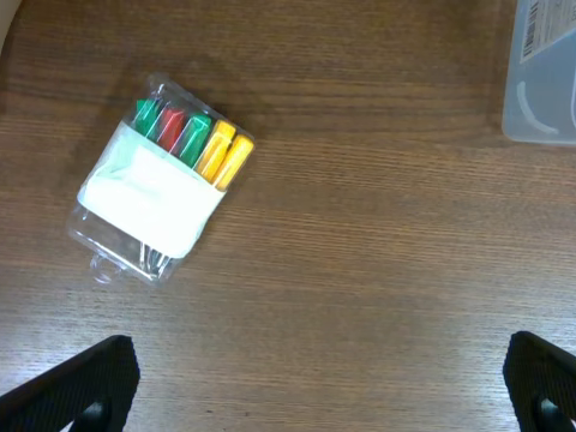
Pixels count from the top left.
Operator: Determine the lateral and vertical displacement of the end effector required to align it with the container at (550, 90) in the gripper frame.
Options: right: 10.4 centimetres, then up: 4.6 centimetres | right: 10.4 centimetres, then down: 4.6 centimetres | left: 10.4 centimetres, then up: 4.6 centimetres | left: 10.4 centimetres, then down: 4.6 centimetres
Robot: right: 10.4 centimetres, then up: 4.6 centimetres
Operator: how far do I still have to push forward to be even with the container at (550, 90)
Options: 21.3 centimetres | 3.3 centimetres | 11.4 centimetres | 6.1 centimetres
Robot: 11.4 centimetres
